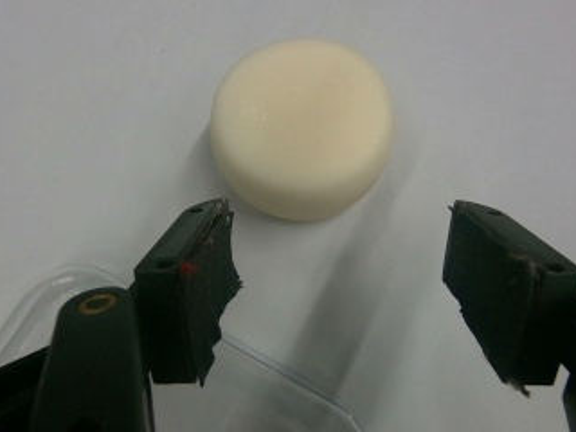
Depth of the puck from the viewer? ~130 millimeters.
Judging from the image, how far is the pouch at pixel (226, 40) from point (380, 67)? Pouch not visible.
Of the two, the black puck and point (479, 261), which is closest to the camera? Not found.
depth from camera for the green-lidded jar No green-lidded jar in this image.
